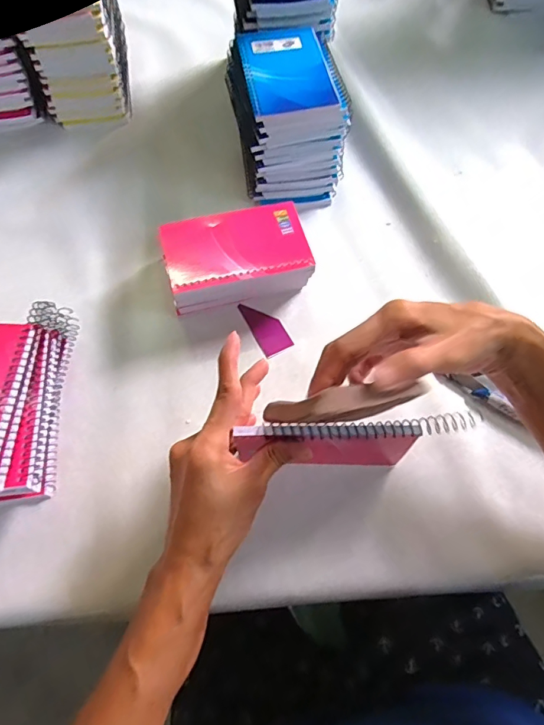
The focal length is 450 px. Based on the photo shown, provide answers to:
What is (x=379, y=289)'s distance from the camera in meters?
0.483

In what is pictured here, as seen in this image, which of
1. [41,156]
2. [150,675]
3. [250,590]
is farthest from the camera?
[41,156]

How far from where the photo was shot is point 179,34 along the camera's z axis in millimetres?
680

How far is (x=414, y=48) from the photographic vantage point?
713mm

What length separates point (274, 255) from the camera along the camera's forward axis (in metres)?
0.423

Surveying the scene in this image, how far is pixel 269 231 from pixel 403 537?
0.296 m

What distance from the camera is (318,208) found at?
0.527 metres

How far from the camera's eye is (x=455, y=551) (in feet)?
1.177

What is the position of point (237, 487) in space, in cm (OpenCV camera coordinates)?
(-2.3, 8.2, 29.6)

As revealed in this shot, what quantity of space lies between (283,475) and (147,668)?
0.530ft

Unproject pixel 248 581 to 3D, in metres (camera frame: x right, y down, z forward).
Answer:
(-0.018, 0.169, 0.348)

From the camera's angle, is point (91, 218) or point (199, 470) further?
point (91, 218)

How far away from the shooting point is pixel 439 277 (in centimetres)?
47.6

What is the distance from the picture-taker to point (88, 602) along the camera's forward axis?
342mm

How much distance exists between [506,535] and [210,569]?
0.787 feet

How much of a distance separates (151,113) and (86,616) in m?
0.570

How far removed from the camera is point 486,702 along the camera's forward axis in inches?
16.62

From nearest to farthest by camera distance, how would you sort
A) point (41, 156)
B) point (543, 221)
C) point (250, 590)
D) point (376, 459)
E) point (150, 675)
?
point (150, 675)
point (250, 590)
point (376, 459)
point (543, 221)
point (41, 156)

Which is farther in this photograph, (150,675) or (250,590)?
(250,590)

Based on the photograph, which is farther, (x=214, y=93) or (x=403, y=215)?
(x=214, y=93)

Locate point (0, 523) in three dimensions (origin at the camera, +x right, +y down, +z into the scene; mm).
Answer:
(-221, 131, 367)

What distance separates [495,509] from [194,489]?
0.820 feet

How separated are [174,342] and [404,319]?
238 mm
